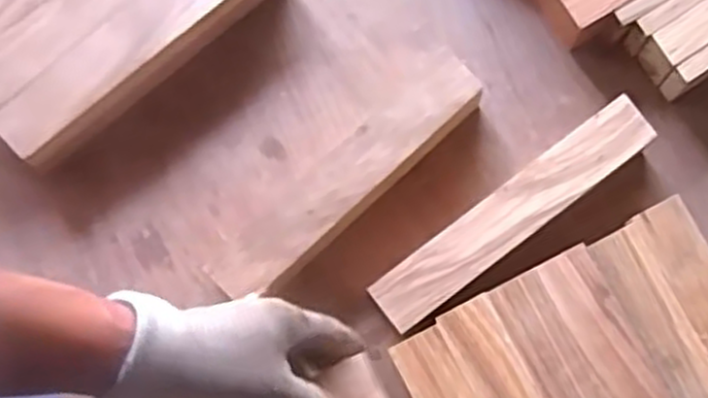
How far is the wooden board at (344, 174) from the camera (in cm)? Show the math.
Opposite edges: (221, 290), (466, 65)
Real size ≈ 26.5 cm
Apparent size = √((466 - 221)² + (290 - 65)²) = 333 px
Focal length ≈ 780 px
Depth = focal length × real size / apparent size = 780 × 26.5 / 333 = 62.1 cm
